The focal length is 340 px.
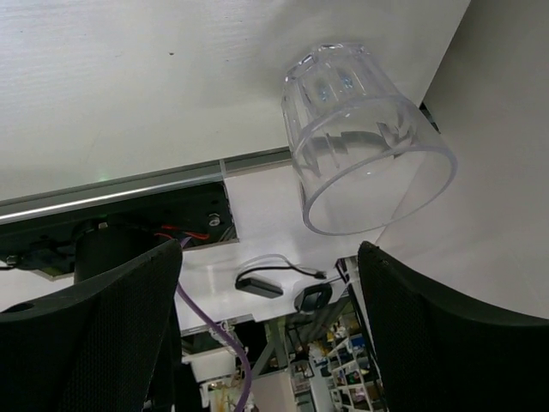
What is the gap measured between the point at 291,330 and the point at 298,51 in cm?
406.3

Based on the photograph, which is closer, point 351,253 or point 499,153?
point 499,153

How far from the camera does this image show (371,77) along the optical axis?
182 mm

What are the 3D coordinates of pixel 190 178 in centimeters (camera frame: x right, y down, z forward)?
(-7.3, -2.0, 26.5)

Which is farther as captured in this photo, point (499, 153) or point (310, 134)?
point (499, 153)

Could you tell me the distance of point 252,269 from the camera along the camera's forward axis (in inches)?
18.45

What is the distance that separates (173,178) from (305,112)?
129mm

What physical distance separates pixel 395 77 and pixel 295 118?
0.282 feet

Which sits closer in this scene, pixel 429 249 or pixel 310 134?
pixel 310 134

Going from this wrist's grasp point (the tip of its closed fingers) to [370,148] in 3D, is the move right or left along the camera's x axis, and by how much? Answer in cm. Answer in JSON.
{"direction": "right", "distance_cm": 4.8}

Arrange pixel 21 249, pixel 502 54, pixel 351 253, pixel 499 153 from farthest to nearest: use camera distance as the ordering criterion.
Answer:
pixel 351 253 > pixel 21 249 > pixel 499 153 > pixel 502 54

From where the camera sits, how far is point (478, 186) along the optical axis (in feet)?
0.865

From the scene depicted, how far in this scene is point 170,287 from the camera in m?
0.133

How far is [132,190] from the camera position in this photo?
0.850ft

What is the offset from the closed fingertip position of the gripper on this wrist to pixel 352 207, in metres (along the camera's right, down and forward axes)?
(0.050, -0.017, 0.063)

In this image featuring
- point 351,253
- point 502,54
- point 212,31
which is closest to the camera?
point 212,31

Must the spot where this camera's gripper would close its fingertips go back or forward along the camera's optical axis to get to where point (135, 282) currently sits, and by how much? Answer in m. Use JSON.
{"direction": "back", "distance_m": 0.047}

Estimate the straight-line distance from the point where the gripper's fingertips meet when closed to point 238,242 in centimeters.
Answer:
24.7

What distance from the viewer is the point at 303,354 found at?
380.7 centimetres

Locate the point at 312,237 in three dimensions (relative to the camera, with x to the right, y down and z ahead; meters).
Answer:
(0.039, 0.043, 0.433)

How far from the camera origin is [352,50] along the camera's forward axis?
19.5cm

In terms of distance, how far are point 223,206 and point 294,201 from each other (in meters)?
0.074

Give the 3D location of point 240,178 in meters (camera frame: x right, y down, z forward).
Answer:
(-0.034, -0.021, 0.280)

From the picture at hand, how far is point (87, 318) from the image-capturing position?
7.8 cm

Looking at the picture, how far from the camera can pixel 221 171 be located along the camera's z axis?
0.269 meters

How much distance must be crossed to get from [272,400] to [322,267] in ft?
10.714

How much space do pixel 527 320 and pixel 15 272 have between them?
41.1cm
